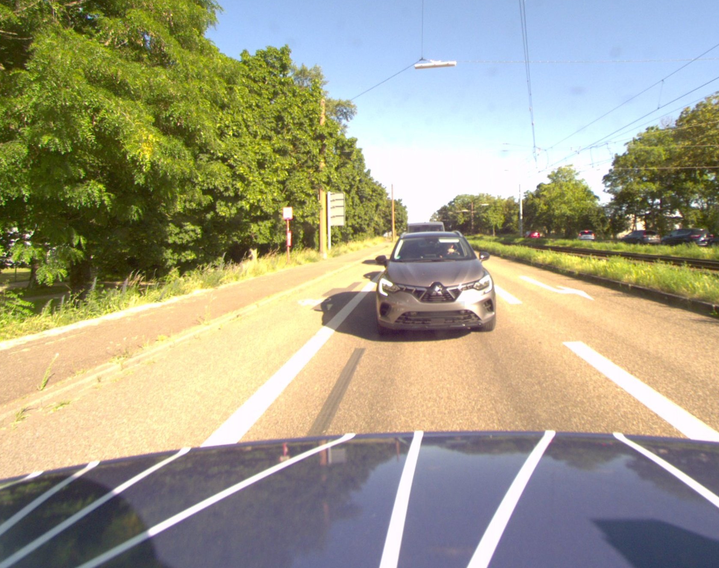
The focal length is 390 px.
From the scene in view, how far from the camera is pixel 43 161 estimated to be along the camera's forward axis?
20.5ft

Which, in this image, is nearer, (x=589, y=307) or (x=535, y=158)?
(x=589, y=307)

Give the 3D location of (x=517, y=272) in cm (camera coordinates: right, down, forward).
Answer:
(621, -43, 1441)

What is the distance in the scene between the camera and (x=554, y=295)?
30.0ft

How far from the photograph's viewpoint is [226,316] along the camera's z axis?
8.78 m

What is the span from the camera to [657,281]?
8.00m

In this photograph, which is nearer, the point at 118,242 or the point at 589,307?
the point at 589,307

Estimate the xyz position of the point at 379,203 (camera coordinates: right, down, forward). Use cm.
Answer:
(280, -1013, 4796)

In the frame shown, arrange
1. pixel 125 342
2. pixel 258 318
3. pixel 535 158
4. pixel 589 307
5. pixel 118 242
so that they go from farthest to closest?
pixel 535 158 → pixel 118 242 → pixel 258 318 → pixel 589 307 → pixel 125 342

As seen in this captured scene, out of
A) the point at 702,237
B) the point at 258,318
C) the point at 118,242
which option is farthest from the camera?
the point at 702,237

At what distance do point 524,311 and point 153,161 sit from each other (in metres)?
7.01

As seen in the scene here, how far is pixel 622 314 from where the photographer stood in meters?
6.83

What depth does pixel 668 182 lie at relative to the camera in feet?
137

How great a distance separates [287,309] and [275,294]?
2.14 meters

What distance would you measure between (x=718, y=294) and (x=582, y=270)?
5.39 m

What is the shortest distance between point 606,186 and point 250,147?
42886mm

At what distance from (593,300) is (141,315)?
10218 mm

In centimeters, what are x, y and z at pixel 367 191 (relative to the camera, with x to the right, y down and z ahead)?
(119, -1098, 4527)

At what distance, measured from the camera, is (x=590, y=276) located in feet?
35.5

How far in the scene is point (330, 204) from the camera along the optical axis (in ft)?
99.6

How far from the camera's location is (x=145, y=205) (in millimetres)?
10245

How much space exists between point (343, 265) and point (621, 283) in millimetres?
14522

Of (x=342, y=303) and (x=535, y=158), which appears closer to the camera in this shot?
(x=342, y=303)
